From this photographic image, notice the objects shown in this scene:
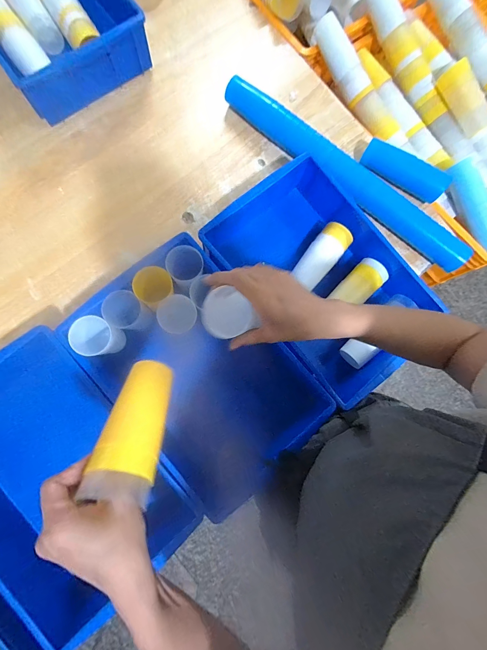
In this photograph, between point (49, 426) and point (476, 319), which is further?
point (476, 319)

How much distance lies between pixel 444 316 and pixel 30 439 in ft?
2.175

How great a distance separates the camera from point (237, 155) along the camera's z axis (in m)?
0.633

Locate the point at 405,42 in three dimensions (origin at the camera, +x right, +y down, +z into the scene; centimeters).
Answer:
(40.1, -70.0, 69.7)

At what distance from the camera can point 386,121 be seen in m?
0.695

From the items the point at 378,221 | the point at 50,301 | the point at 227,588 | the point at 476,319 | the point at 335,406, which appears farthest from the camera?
the point at 476,319

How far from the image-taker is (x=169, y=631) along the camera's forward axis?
0.246 meters

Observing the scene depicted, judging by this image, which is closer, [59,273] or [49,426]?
[49,426]

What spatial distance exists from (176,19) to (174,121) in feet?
0.921

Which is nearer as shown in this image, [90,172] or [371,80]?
[90,172]

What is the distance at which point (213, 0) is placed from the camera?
693mm

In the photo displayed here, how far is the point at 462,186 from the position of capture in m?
0.648

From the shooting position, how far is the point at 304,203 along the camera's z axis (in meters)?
0.616

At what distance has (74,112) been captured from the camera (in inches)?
23.77

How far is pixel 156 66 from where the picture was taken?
64.8 centimetres

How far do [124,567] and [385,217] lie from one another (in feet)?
2.338

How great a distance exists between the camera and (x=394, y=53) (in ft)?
2.335

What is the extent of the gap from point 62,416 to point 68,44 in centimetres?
78.9

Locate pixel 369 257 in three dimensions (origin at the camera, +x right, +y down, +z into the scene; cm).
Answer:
(26.4, -14.1, 58.7)

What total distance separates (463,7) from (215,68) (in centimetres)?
62.5

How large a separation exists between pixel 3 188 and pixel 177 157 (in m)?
0.362

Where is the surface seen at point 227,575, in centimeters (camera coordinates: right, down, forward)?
(-7.0, 109.4, 122.7)

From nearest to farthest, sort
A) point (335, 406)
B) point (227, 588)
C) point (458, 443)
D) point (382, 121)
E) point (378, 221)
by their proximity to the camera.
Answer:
point (458, 443) → point (335, 406) → point (378, 221) → point (382, 121) → point (227, 588)
